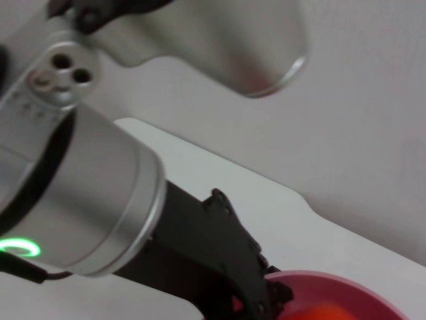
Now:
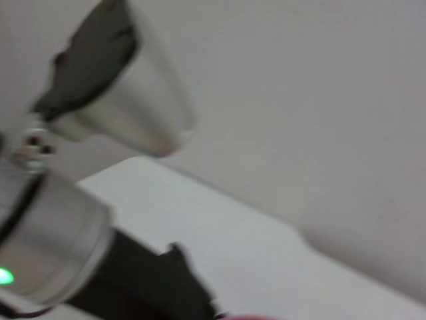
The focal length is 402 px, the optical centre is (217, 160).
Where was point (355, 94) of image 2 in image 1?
[368, 53]
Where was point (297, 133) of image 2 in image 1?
[300, 96]
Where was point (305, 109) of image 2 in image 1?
[311, 70]
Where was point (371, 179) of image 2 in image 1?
[377, 147]
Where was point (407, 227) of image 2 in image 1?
[411, 198]
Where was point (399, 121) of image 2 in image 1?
[414, 84]
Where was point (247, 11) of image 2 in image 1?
out of view
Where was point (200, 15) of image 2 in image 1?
out of view
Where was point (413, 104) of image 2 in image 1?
out of view
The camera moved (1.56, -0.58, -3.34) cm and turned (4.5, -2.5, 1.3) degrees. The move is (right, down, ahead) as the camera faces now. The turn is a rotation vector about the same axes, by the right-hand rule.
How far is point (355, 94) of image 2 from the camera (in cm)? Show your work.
In image 1: (368, 53)
Lens distortion: small
Without the rotation = (368, 53) rotated by (-4.5, 2.5, -1.3) degrees = (383, 81)
Disparity in x = 383 - 355 = 28 px
Pixels from centre = 383 - 217 = 166 px
Depth = (focal length × move right - pixels from centre × move ahead) / disparity = (402 × 1.56 - 166 × (-3.34)) / 28 = (627.12 - (-554.44)) / 28 = 1181.56 / 28 = 42.2 cm
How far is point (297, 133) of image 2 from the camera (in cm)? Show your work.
In image 1: (300, 96)
Lens distortion: small
Without the rotation = (300, 96) rotated by (-4.5, 2.5, -1.3) degrees = (316, 126)
Disparity in x = 316 - 297 = 19 px
Pixels from centre = 316 - 217 = 99 px
Depth = (focal length × move right - pixels from centre × move ahead) / disparity = (402 × 1.56 - 99 × (-3.34)) / 19 = (627.12 - (-330.66)) / 19 = 957.78 / 19 = 50.4 cm
